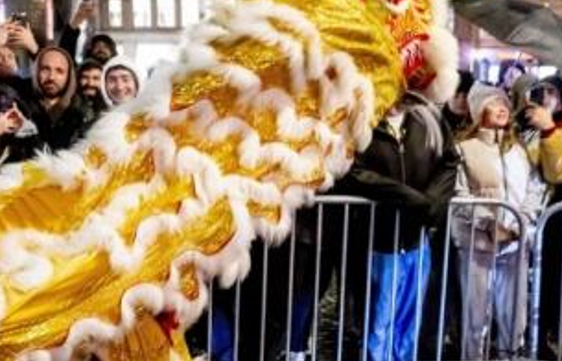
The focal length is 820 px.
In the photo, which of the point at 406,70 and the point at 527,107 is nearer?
the point at 406,70

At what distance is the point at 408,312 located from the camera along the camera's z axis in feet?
16.6

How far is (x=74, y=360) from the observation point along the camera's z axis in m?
2.88

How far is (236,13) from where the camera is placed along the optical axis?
9.66 feet

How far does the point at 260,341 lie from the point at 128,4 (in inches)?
1857

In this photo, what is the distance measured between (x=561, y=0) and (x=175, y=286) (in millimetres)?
52149

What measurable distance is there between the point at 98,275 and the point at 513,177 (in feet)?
10.8

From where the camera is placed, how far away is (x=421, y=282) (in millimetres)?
4940

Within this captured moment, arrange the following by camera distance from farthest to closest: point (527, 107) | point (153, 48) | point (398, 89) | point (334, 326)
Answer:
point (153, 48)
point (334, 326)
point (527, 107)
point (398, 89)

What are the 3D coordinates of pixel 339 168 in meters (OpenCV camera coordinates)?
(0.23, -0.05, 3.12)

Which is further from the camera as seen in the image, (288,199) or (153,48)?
(153,48)

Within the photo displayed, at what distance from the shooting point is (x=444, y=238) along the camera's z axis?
516cm

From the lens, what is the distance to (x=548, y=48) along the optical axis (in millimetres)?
6427

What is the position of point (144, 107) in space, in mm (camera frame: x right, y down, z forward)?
(-472, -253, 2890)

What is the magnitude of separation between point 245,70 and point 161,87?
1.00 ft

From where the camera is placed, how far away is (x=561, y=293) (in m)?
5.02

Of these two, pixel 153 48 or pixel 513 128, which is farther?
pixel 153 48

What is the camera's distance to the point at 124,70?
16.5 ft

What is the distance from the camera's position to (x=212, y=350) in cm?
491

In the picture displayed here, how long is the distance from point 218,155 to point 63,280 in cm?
67

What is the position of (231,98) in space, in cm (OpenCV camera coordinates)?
(-17, -29, 290)

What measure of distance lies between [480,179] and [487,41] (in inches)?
1863

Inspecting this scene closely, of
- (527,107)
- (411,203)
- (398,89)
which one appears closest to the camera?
(398,89)
